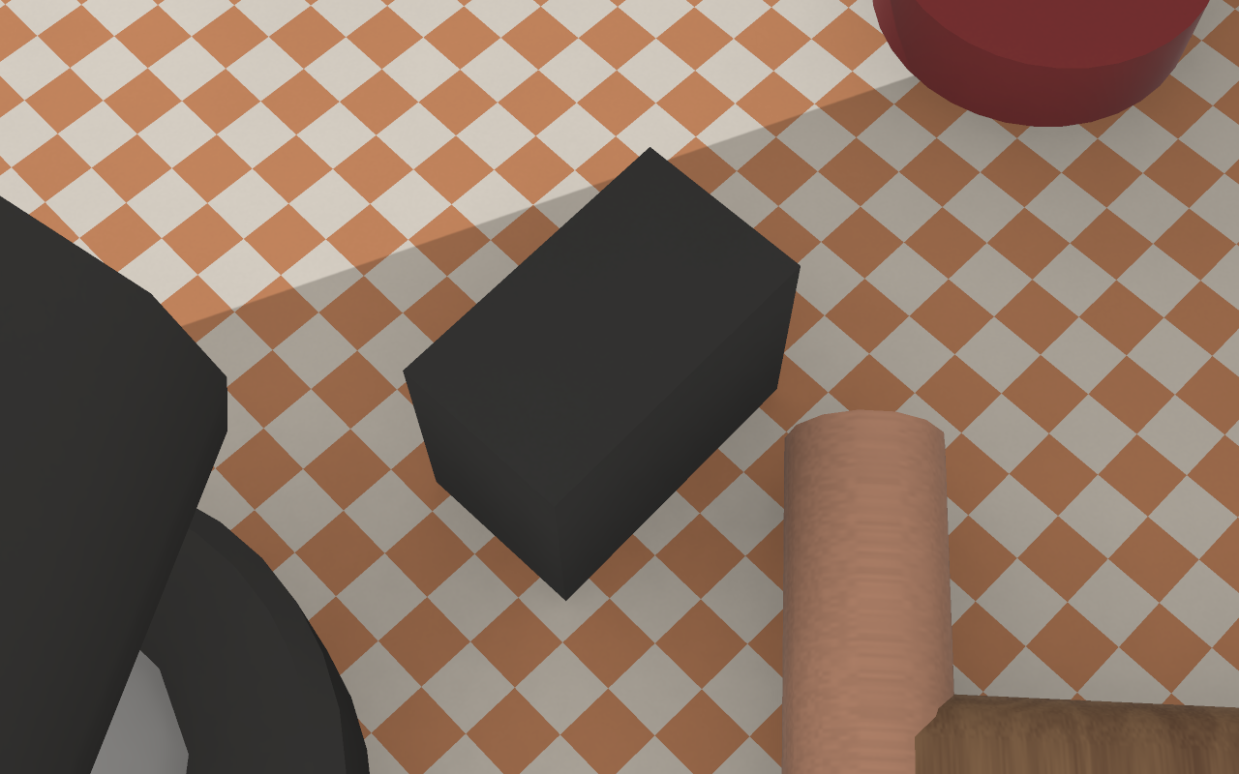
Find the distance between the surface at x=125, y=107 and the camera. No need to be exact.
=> 0.32 m
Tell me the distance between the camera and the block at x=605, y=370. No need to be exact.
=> 0.24 m
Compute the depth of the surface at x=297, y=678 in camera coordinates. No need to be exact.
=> 0.23 m
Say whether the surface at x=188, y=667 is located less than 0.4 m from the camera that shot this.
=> Yes
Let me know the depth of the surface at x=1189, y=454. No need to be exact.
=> 0.29 m
